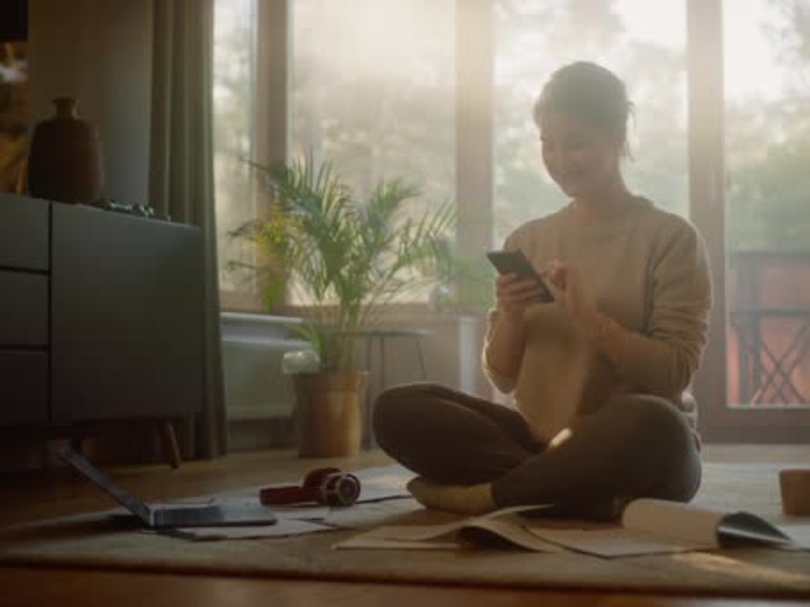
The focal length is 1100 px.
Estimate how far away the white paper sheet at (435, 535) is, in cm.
178.4
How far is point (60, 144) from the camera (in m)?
3.473
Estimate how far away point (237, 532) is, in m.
1.938
